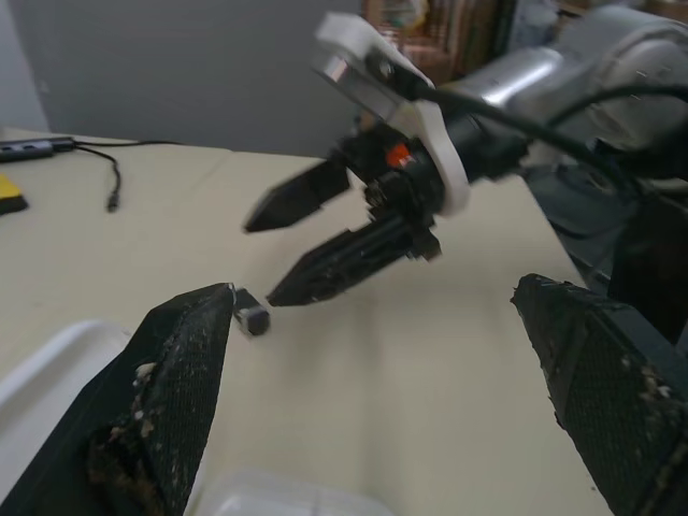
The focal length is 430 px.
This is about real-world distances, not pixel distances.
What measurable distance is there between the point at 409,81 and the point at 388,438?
17.2cm

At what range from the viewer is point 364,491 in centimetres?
19.1

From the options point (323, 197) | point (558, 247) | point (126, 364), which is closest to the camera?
point (126, 364)

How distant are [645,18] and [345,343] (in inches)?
9.23

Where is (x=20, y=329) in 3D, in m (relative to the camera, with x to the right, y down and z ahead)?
(-0.199, 0.043, 0.259)

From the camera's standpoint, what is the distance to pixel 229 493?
0.18 metres

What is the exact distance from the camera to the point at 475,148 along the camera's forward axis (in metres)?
0.21

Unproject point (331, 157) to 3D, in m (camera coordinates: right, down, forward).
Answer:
(-0.007, -0.061, 0.251)

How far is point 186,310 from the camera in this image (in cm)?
7.8

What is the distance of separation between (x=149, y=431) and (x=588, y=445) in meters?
0.07

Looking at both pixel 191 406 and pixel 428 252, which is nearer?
pixel 191 406

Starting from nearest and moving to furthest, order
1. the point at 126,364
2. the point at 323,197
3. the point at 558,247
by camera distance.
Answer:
the point at 126,364 → the point at 323,197 → the point at 558,247

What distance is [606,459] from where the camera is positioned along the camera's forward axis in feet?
0.23

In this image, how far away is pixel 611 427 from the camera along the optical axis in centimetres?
6.9

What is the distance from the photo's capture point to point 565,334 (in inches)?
3.23

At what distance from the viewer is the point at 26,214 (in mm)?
397

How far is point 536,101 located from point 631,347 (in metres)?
0.18

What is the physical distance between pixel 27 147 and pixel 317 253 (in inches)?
19.04

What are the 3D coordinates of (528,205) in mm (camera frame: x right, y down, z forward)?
(194, -57, 445)

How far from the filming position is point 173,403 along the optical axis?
6.8 centimetres

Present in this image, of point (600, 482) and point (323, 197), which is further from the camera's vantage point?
point (323, 197)

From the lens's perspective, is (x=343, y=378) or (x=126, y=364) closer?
(x=126, y=364)

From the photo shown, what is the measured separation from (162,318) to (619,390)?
77 mm
